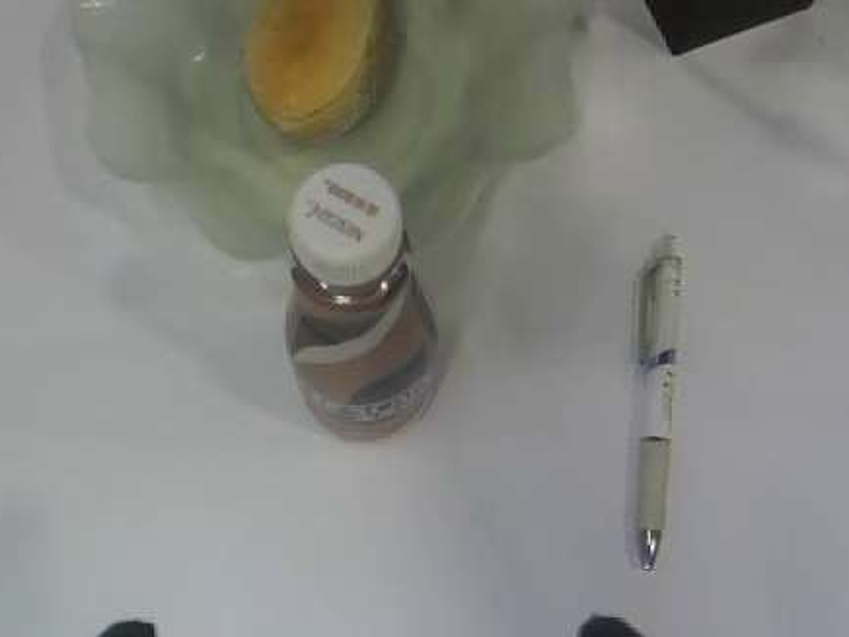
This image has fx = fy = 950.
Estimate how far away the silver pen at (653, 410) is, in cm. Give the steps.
Real size ≈ 14.9 cm
Edge pixels: (643, 567), (664, 239)
Size in pixels = √((664 − 643)² + (567 − 239)²) = 329 px
Depth = focal length × real size / size in pixels = 950 × 14.9 / 329 = 43.0 cm
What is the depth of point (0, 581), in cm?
41.1
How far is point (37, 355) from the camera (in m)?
0.437
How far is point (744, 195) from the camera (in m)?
0.437
